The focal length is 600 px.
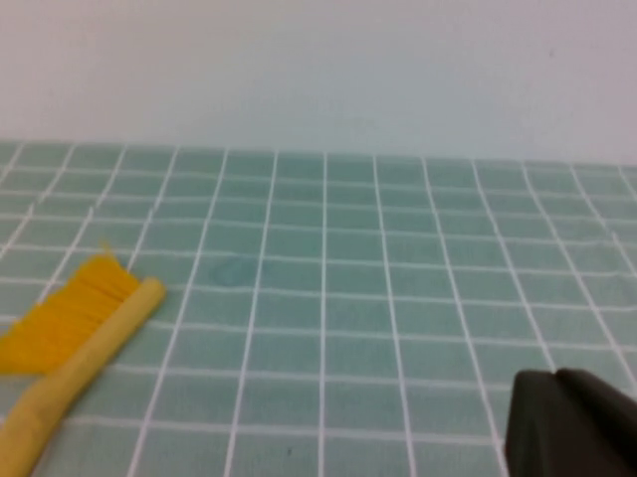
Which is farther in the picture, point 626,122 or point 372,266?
point 626,122

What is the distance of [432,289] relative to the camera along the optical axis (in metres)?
0.42

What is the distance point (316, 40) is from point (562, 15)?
19.5 centimetres

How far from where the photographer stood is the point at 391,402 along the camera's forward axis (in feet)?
1.11

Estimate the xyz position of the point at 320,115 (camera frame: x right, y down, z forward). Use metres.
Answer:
(0.004, -0.121, 0.536)

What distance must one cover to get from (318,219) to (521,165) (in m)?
0.21

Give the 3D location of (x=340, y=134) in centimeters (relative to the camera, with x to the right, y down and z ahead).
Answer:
(2.2, -10.6, 54.8)

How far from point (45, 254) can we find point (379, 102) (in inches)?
11.67

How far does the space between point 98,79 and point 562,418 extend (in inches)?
20.00

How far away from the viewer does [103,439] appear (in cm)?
31.0

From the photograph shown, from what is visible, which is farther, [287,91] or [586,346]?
[287,91]

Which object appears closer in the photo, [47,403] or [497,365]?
[47,403]

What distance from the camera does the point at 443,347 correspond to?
1.226 feet

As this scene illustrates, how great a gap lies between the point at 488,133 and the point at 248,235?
245 mm

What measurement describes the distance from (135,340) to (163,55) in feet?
0.84

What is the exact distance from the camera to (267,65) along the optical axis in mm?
507

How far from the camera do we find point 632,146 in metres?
0.56

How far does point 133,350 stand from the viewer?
0.36m

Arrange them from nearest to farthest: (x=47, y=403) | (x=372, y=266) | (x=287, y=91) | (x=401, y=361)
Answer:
(x=47, y=403) → (x=401, y=361) → (x=372, y=266) → (x=287, y=91)

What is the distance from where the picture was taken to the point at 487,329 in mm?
389

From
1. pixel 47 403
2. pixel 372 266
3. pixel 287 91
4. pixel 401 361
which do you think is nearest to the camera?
pixel 47 403

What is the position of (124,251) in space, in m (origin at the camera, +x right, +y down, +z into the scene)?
(-0.136, 0.000, 0.431)

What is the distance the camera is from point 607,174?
0.55 metres
